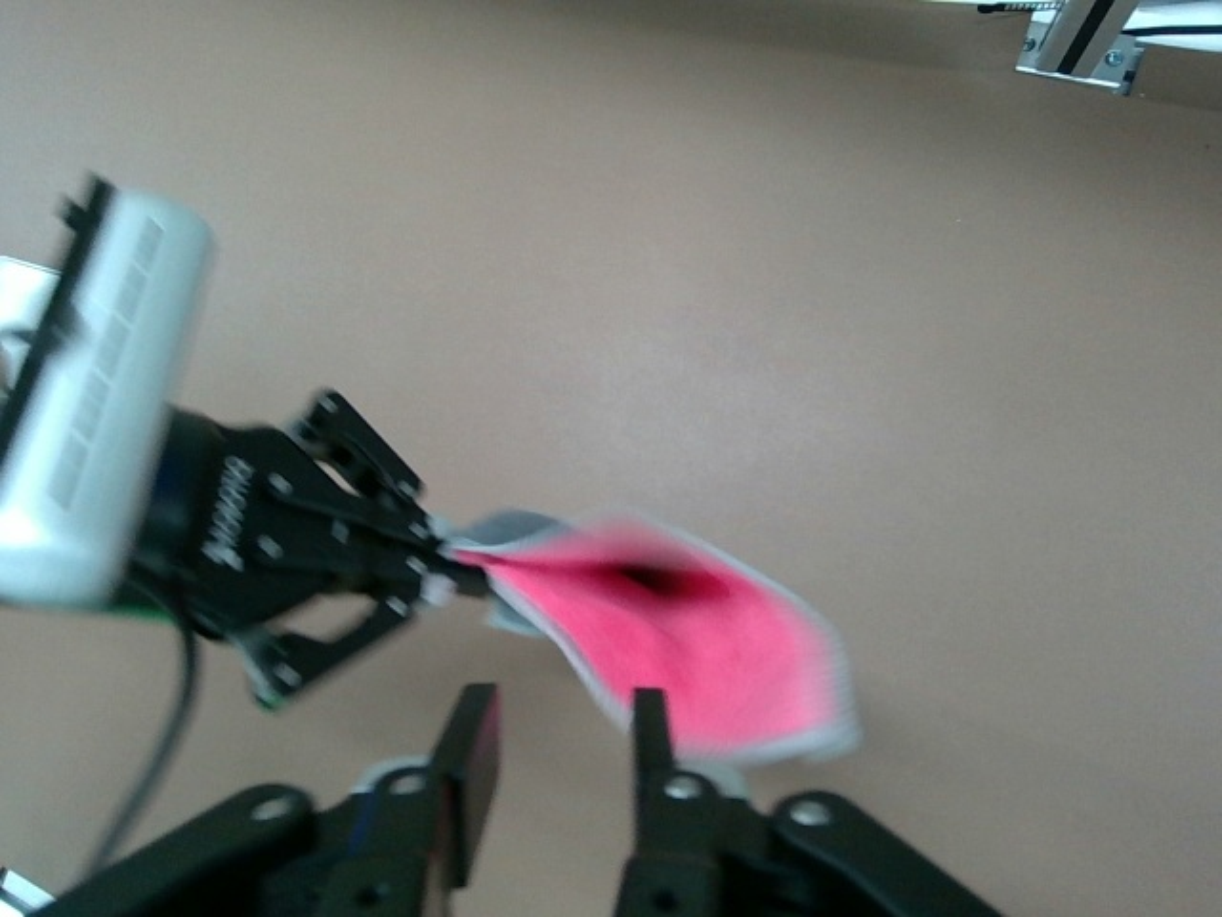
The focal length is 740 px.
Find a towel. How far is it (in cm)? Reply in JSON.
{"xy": [678, 640], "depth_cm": 26.4}
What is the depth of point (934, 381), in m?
0.540
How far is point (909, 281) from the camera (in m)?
0.554
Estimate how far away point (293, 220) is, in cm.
68.9
